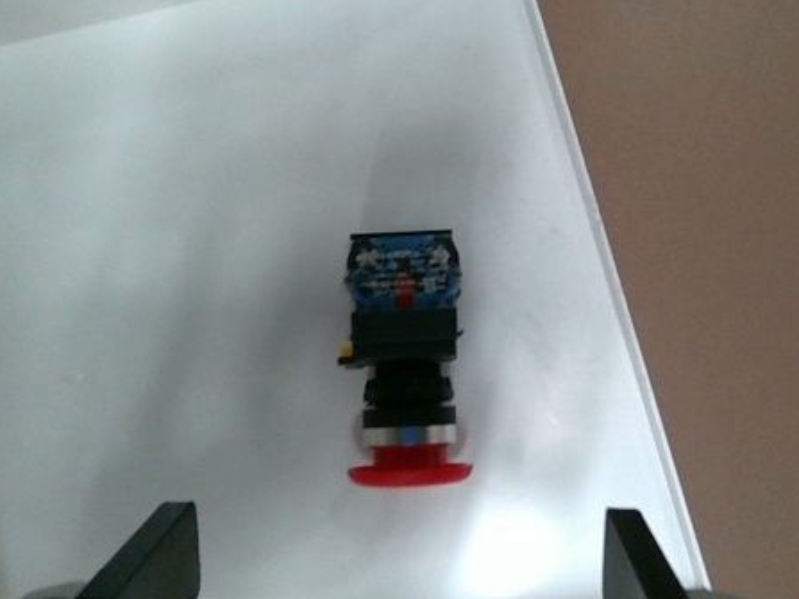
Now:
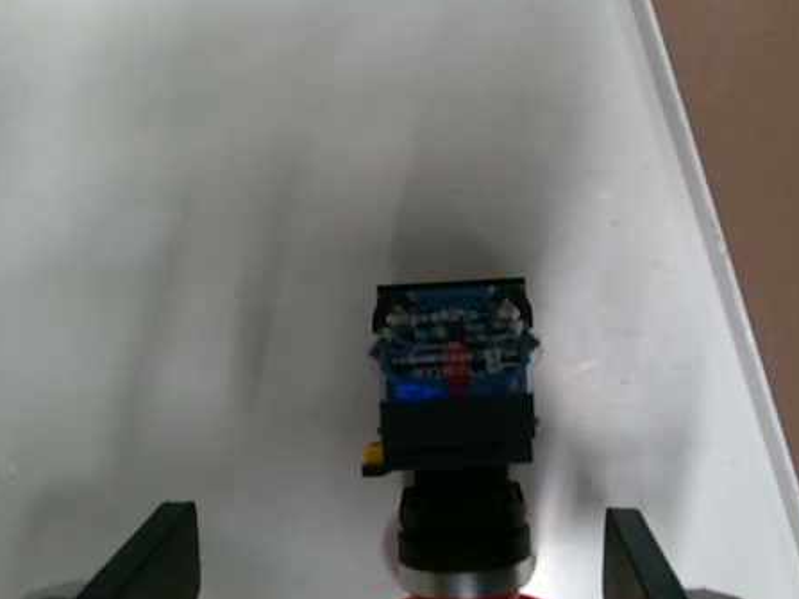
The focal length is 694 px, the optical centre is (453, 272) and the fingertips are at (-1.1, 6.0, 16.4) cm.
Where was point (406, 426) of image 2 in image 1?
[368, 329]
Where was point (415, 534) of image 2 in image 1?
[374, 403]
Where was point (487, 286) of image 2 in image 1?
[426, 235]
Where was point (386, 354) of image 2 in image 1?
[356, 281]
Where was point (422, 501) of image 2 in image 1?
[379, 382]
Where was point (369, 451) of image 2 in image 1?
[343, 348]
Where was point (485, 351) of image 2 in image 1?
[424, 278]
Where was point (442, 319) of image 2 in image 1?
[395, 257]
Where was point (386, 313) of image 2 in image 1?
[356, 254]
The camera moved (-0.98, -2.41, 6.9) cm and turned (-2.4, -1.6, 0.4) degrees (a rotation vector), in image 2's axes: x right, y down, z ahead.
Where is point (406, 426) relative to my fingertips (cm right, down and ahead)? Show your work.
In image 1: (368, 329)
Lens distortion: small
Corrected for the turn = (368, 329) rotated by (2.4, 1.6, -0.4) degrees = (388, 300)
Parallax in y = 300 - 426 = -126 px
Pixels from centre = 300 - 272 = 28 px
Depth = (focal length * move down - pixels from centre * move ahead) / parallax = (694 * (-2.41) - 28 * 6.9) / (-126) = (-1672.54 - 193.2) / (-126) = -1865.74 / (-126) = 14.8 cm
Right of the camera = (x - centre x) * depth / focal length = (406 - 453) * 14.8 / 694 = -1.0 cm
Down from the camera = (y - centre y) * depth / focal length = (426 - 272) * 14.8 / 694 = 3.3 cm
Offset = (right, down, depth) - fingertips = (-1.0, 3.3, 14.8) - (-1.1, 6.0, 16.4) = (0.1, -2.7, -1.6) cm
If I closed now, would that point be between the fingertips? no
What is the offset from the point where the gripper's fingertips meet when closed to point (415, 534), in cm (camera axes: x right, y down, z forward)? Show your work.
In image 1: (374, 403)
Lens distortion: small
Corrected for the turn = (374, 403) rotated by (2.4, 1.6, -0.4) degrees = (395, 373)
Parallax in y = 373 - 534 = -161 px
Pixels from centre = 373 - 272 = 101 px
Depth = (focal length * move down - pixels from centre * move ahead) / parallax = (694 * (-2.41) - 101 * 6.9) / (-161) = (-1672.54 - 696.9) / (-161) = -2369.44 / (-161) = 14.7 cm
Right of the camera = (x - centre x) * depth / focal length = (415 - 453) * 14.7 / 694 = -0.8 cm
Down from the camera = (y - centre y) * depth / focal length = (534 - 272) * 14.7 / 694 = 5.5 cm
Offset = (right, down, depth) - fingertips = (-0.8, 5.5, 14.7) - (-1.1, 6.0, 16.4) = (0.3, -0.5, -1.7) cm
If I closed now, would that point be between the fingertips? yes
